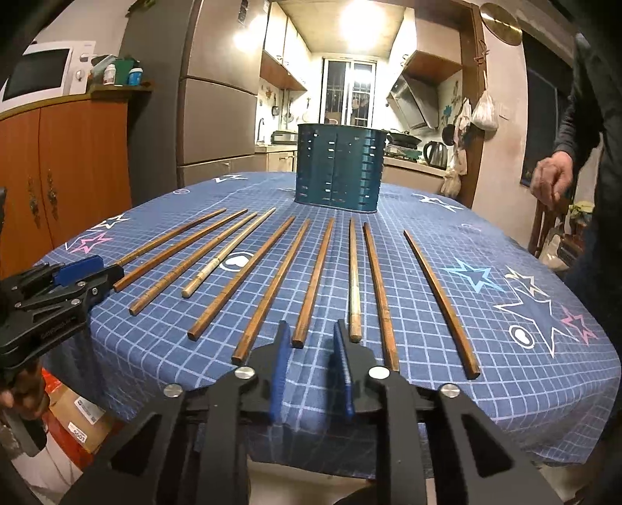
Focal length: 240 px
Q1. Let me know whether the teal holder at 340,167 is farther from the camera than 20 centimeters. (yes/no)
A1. Yes.

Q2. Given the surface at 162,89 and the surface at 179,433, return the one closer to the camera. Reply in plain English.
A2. In the depth comparison of the surface at 162,89 and the surface at 179,433, the closer one is the surface at 179,433.

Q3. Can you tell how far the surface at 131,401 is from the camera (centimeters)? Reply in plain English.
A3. Relative to the camera, the surface at 131,401 sits at a depth of 11.0 centimeters.

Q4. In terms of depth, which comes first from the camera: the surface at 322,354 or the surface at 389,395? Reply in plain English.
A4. Between the surface at 389,395 and the surface at 322,354, the nearer to the camera turns out to be the surface at 389,395.

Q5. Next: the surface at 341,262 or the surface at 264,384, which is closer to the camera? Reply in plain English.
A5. Of the surface at 341,262 and the surface at 264,384, the shallower in depth is the surface at 264,384.

